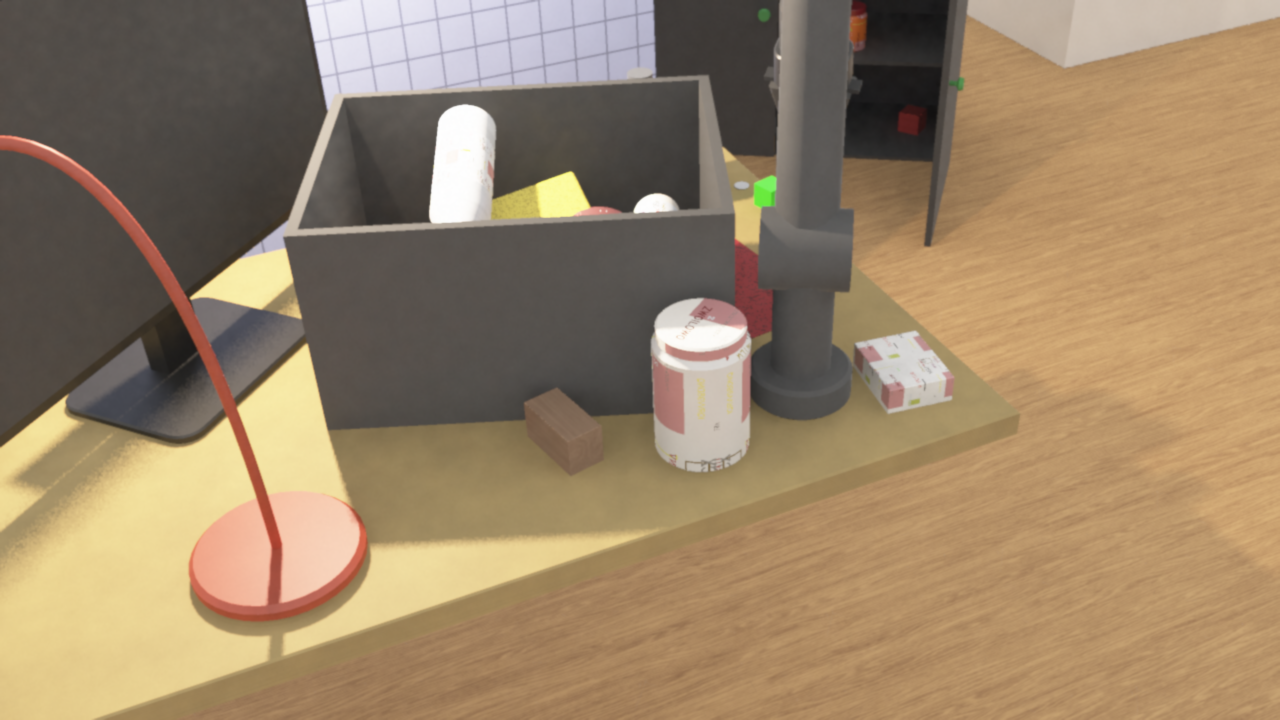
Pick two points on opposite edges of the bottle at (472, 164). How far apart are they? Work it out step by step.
Actual span ≈ 5.8 cm
Endpoints: (435, 163), (493, 166)
Span in the image = √((493 − 435)² + (166 − 163)²) = 58 px
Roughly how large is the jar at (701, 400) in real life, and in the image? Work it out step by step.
Actual span ≈ 15.8 cm
Endpoints: (701, 299), (701, 471)
Span in the image = 471 − 299 = 172 px
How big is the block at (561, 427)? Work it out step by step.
Actual span ≈ 8.8 cm
Endpoints: (531, 399), (598, 462)
Span in the image = √((598 − 531)² + (462 − 399)²) = 92 px
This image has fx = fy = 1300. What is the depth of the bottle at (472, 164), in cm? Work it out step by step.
Distance = focal length × actual span / span in the image = 1300 × 5.8 / 58 = 130.0 cm
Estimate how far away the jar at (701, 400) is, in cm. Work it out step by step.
Distance = focal length × actual span / span in the image = 1300 × 15.8 / 172 = 119.4 cm
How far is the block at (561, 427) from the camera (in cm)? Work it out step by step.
Distance = focal length × actual span / span in the image = 1300 × 8.8 / 92 = 124.3 cm
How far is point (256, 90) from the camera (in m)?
1.363
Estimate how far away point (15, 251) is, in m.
1.116
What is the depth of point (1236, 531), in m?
2.037
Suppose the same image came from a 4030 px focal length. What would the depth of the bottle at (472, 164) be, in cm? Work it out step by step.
Distance = focal length × actual span / span in the image = 4030 × 5.8 / 58 = 403.0 cm
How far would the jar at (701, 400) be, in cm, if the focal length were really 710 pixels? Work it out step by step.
Distance = focal length × actual span / span in the image = 710 × 15.8 / 172 = 65.2 cm
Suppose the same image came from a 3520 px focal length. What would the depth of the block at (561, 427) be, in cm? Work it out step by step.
Distance = focal length × actual span / span in the image = 3520 × 8.8 / 92 = 336.7 cm
